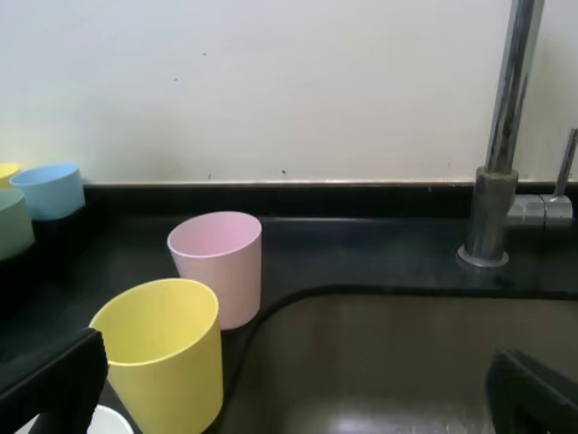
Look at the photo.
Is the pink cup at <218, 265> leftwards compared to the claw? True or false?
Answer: True.
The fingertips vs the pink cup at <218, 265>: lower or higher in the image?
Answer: Lower.
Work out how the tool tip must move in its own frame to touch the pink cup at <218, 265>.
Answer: Left by 0.062 meters, down by 0.096 meters, forward by 0.177 meters.
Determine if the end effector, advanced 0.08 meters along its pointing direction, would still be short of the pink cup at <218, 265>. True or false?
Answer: True.
